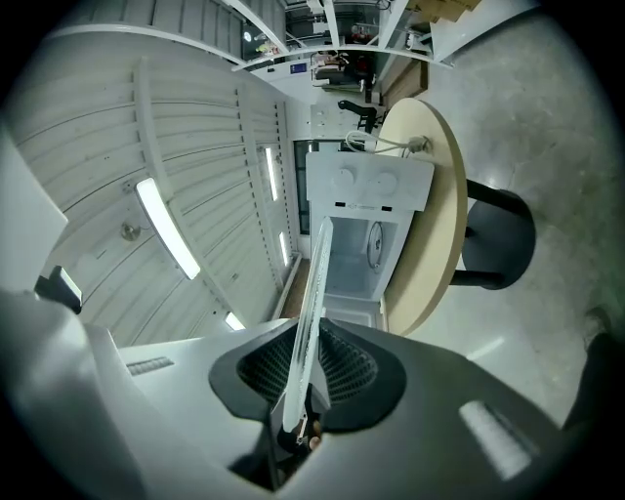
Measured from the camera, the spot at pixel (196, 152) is 161.3 cm away.
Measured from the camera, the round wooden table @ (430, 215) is 25.2 cm away.
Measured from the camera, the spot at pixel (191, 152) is 153.2 cm away.
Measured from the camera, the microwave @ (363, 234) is 67.6 cm away.
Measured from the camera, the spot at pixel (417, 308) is 26.7 cm away.
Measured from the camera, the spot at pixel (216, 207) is 223.6 cm away.
